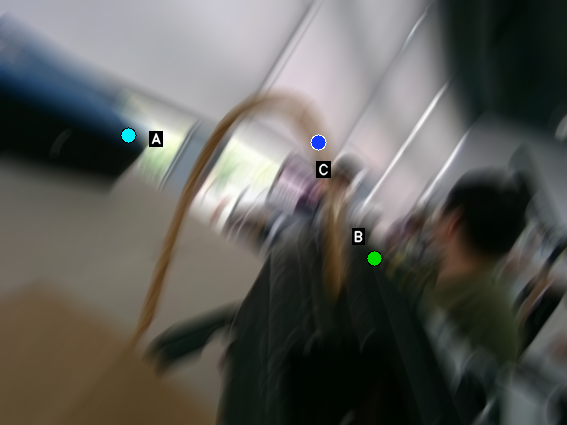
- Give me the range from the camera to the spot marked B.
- 6.9 centimetres.
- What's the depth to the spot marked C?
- 8.2 centimetres.
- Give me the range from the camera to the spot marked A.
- 54.7 centimetres.
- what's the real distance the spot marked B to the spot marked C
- 3.0 centimetres.
